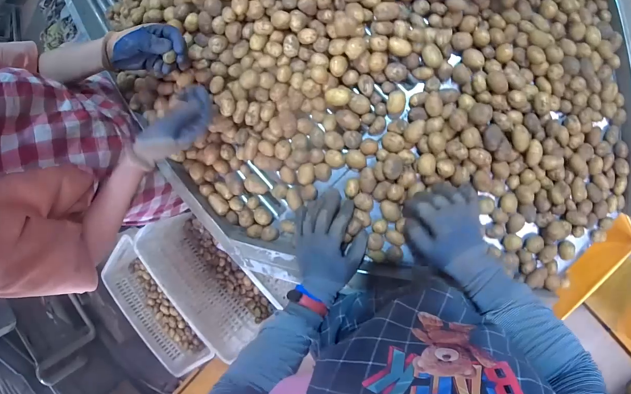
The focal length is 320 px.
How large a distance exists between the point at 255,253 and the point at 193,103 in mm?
276

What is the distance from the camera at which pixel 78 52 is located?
382mm

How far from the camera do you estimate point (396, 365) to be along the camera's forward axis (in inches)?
9.84

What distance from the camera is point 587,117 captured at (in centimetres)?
37.4

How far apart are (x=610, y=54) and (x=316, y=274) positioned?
645mm

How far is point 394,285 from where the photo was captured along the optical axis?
1.522 feet

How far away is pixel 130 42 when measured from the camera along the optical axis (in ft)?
1.281

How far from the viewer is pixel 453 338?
0.278 metres

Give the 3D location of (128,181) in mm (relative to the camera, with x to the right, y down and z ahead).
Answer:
(-285, -19, 423)

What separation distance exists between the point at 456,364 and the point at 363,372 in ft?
0.278

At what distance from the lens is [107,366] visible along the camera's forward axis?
6.176 feet

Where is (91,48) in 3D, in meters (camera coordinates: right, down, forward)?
(-0.375, -0.230, 0.383)

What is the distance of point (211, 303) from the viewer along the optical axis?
43.62 inches

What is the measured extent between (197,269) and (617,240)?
1406 millimetres

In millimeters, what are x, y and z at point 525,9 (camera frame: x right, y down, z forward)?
(341, -308, 372)

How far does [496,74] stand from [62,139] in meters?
0.656

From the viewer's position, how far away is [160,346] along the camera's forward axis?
1120mm

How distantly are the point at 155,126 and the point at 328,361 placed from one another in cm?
37.8
